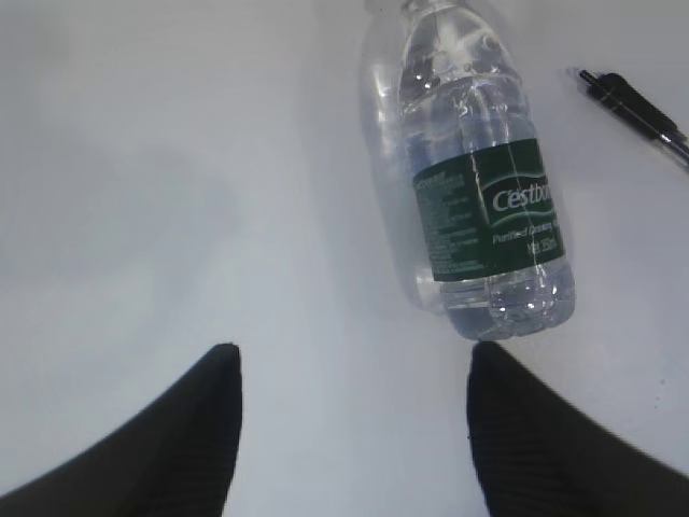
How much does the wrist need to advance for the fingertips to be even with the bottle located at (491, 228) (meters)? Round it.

About 0.11 m, forward only.

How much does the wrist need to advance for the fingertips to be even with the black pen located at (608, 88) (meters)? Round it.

About 0.18 m, forward only.

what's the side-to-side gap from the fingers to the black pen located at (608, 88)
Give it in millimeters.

My estimate is 132 mm to the right.

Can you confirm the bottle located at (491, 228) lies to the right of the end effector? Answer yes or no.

yes

